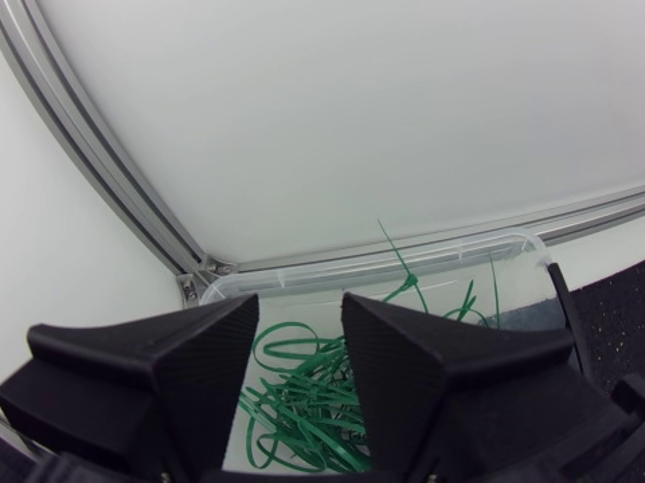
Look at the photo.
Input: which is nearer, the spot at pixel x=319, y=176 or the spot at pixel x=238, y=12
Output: Of the two, the spot at pixel x=319, y=176 and the spot at pixel x=238, y=12, the one nearest the camera is the spot at pixel x=238, y=12.
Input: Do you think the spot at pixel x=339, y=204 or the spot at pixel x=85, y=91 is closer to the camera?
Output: Between the spot at pixel x=339, y=204 and the spot at pixel x=85, y=91, the one closer to the camera is the spot at pixel x=85, y=91.
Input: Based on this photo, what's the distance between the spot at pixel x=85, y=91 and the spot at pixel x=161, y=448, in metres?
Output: Measured in 3D, the distance from the spot at pixel x=85, y=91 to the spot at pixel x=161, y=448 is 0.336 m.
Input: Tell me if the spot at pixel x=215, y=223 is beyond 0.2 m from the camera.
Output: Yes
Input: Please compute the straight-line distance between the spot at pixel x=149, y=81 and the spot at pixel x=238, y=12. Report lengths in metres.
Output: A straight line from the spot at pixel x=149, y=81 to the spot at pixel x=238, y=12 would be 0.108 m long.
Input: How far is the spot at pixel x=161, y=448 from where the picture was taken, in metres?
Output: The distance between the lens and the spot at pixel x=161, y=448 is 0.039 m.
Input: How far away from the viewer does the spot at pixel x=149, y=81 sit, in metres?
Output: In this image, the depth of the spot at pixel x=149, y=81 is roughly 0.222 m.
